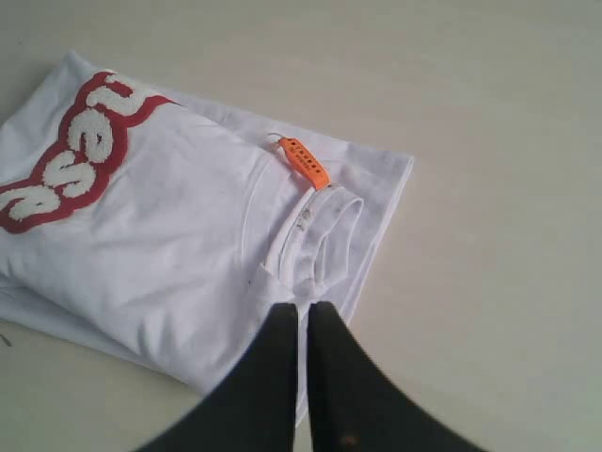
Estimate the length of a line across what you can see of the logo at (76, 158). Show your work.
True size ≈ 15.3 cm
Edges: (16, 233), (137, 84)
Size in pixels = √((137 - 16)² + (233 - 84)²) = 192 px
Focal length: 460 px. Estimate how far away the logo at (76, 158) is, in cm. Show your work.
Depth = focal length · true size / size in pixels = 460 · 15.3 / 192 = 36.7 cm
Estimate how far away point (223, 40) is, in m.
0.477
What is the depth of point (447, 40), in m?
0.451
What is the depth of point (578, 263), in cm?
32.5
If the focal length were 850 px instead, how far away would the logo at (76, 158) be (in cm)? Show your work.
Depth = focal length · true size / size in pixels = 850 · 15.3 / 192 = 67.7 cm
